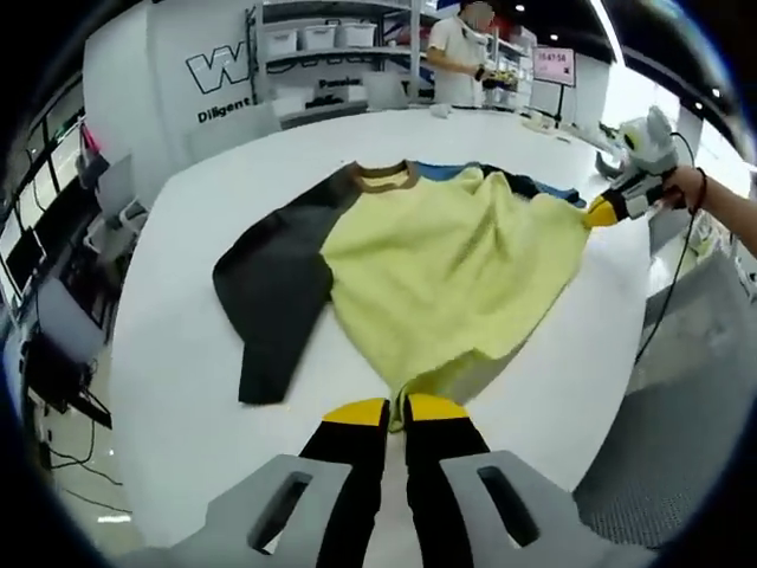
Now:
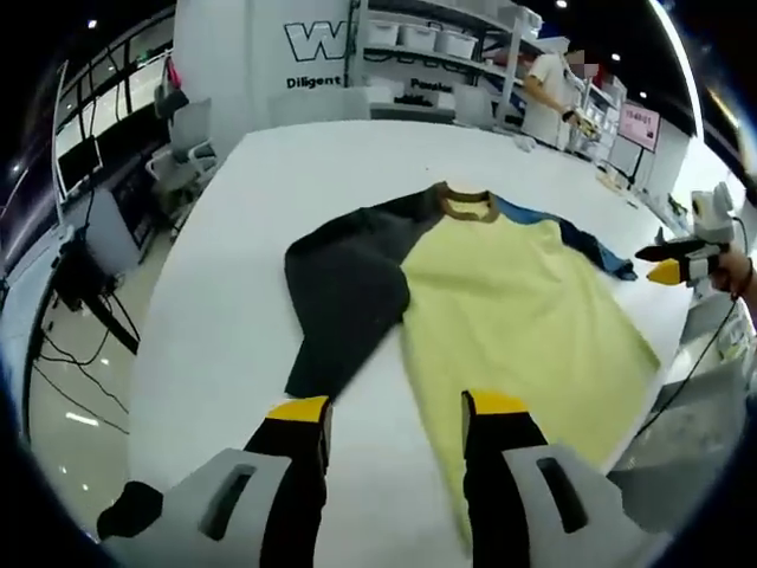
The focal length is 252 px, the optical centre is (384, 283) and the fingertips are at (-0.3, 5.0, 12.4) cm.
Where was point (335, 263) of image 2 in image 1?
[259, 268]
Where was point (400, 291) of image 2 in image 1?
[322, 273]
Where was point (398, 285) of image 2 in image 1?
[319, 269]
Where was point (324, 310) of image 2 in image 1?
[256, 314]
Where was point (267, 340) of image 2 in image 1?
[214, 359]
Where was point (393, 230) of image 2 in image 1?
[310, 221]
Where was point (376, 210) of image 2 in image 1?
[290, 207]
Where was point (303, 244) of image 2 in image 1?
[226, 260]
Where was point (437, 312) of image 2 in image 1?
[365, 282]
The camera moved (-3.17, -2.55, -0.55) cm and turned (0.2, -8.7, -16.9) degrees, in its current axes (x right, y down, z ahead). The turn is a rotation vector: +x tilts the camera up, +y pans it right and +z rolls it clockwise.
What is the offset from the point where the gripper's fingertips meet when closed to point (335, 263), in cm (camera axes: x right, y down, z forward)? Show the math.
Same point in image 1: (259, 268)
Lens distortion: too large to triangulate
Depth by eye ~ 26.6 cm
Right of the camera = (x - centre x) * depth / focal length = (335 - 384) * 26.6 / 252 = -5.2 cm
Down from the camera = (y - centre y) * depth / focal length = (263 - 283) * 26.6 / 252 = -2.1 cm
From the fingertips = (right, down, depth) - fingertips = (-5.2, -2.1, 26.6) - (-0.3, 5.0, 12.4) = (-4.9, -7.1, 14.2) cm
Is that point where the fingertips would close? no
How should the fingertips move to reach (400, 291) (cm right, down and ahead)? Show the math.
Same point in image 1: (322, 273)
Lens distortion: small
Corrected for the turn = (322, 273) rotated by (-0.2, 8.7, 16.9) degrees = (366, 262)
Shift in x = 366 - 400 = -34 px
Pixels from centre = 366 - 384 = -18 px
Depth = (focal length * move right - pixels from centre * move ahead) / shift = (252 * (-3.17) - (-18) * (-0.55)) / (-34) = (-798.84 - 9.9) / (-34) = -808.74 / (-34) = 23.8 cm
Right of the camera = (x - centre x) * depth / focal length = (400 - 384) * 23.8 / 252 = 1.5 cm
Down from the camera = (y - centre y) * depth / focal length = (291 - 283) * 23.8 / 252 = 0.8 cm
From the fingertips = (right, down, depth) - fingertips = (1.5, 0.8, 23.8) - (-0.3, 5.0, 12.4) = (1.8, -4.2, 11.4) cm
Is that point where the fingertips would close? no
